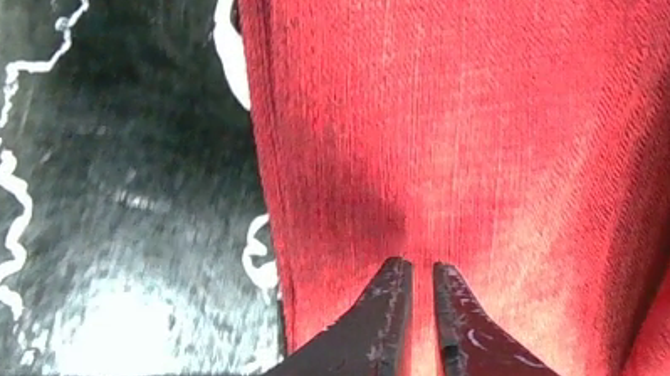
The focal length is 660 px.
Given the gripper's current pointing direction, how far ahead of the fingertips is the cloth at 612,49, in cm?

To be level with the cloth at 612,49, the gripper must still advance 4.2 cm.

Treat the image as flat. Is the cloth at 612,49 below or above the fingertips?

In the image, the cloth at 612,49 is above the fingertips.

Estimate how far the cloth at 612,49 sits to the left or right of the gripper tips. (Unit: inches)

The left/right gap between the gripper fingers and the cloth at 612,49 measures 1.7 in right.

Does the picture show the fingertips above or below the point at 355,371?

In the picture, the fingertips are above the point at 355,371.

